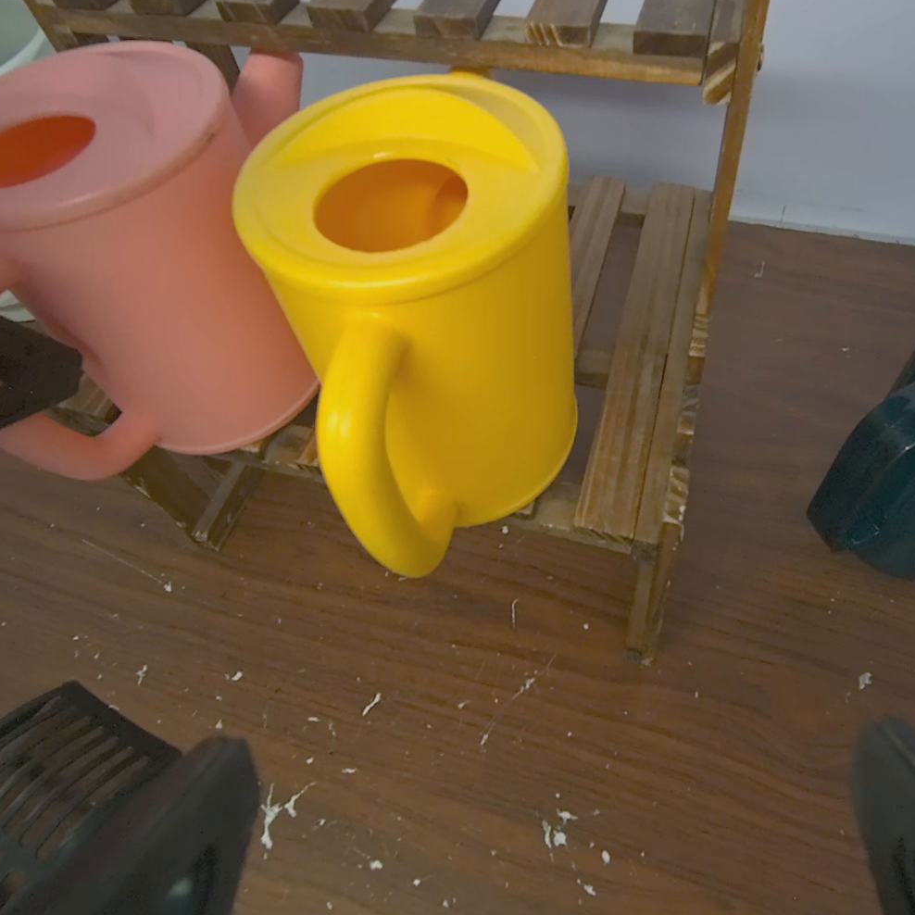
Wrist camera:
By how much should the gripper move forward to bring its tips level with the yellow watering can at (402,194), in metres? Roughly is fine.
0.13 metres.
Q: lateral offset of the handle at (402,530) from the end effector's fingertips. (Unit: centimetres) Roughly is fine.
4 centimetres left.
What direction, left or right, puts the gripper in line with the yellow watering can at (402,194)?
Left.
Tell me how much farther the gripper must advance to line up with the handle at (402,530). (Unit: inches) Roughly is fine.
3 inches.
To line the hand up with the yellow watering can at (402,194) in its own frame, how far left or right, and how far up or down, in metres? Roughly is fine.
0.04 metres left, then 0.06 metres up.
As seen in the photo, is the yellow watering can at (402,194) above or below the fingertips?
Above.
